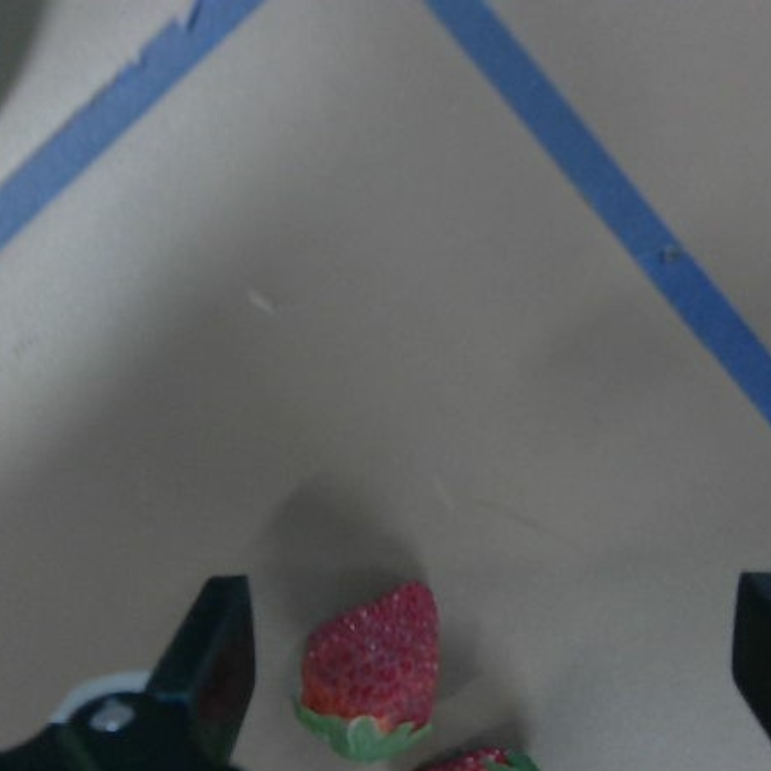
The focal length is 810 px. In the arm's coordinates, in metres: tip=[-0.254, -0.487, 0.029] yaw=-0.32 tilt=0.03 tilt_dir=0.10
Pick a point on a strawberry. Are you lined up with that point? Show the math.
Strawberry: pixel (370, 661)
Spot straight below the gripper: (480, 548)
Error right in the image ≈ -0.025 m
Error up in the image ≈ -0.017 m
Image right, in the arm's axes = (cos(yaw), sin(yaw)) = (cos(-0.32), sin(-0.32)) = (0.949, -0.315)
Image up, in the arm's axes = (-sin(yaw), cos(yaw)) = (0.315, 0.949)
Move = error right × image right + error up × image up = -0.025 × (0.949, -0.315) + (-0.017) × (0.315, 0.949) = (-0.029, -0.008) m
Target = tip + move = (-0.254, -0.487) + (-0.029, -0.008) = (-0.283, -0.495) m
Distance to move = √((-0.029)² + (-0.008)²) = 0.030 m
Lined up (within 0.02 m)? 0.030 ≥ 0.02, so no
